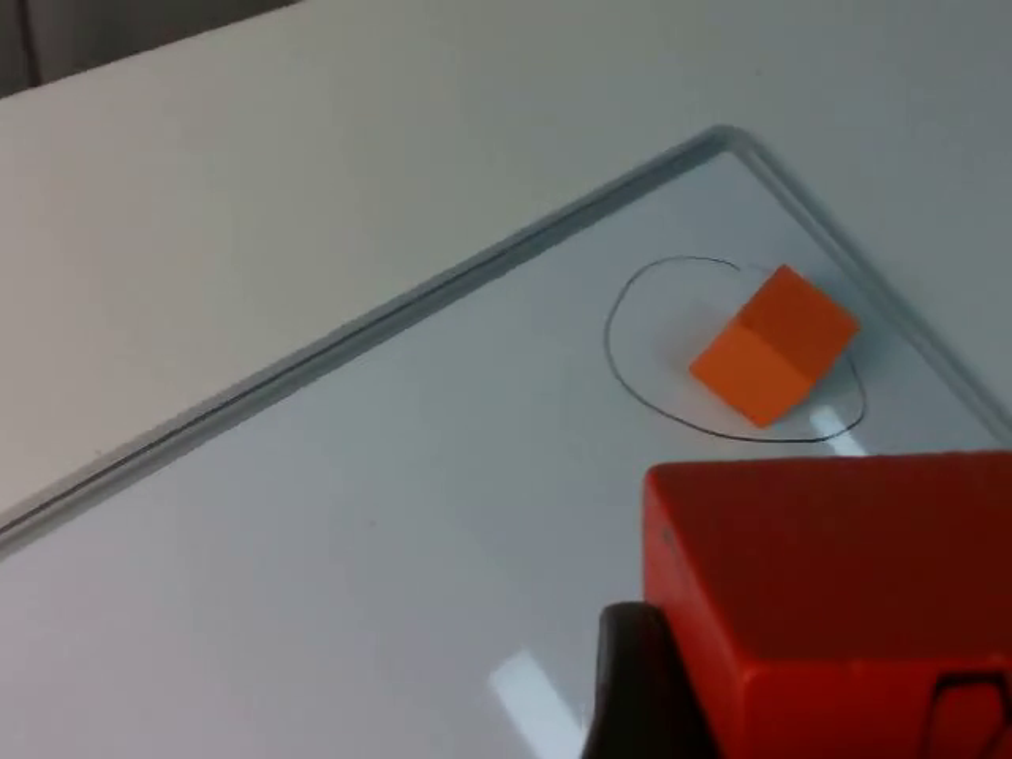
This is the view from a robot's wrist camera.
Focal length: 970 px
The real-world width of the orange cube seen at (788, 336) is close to 50 mm.
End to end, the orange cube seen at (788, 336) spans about 71 mm.
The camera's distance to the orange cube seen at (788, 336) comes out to 465 mm.
